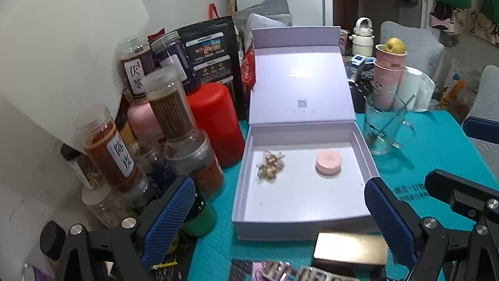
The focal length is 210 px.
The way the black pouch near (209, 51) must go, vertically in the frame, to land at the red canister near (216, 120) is down.
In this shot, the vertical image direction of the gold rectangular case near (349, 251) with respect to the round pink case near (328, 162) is down.
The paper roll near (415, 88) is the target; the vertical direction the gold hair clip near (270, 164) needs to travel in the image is up.
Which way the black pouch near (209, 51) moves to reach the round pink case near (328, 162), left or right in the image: right.
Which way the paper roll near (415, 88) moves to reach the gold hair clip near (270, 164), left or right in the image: left.
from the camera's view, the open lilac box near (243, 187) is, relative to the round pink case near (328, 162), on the left.
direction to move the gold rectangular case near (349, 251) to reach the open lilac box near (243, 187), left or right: left
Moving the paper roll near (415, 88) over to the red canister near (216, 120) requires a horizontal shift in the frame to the left.
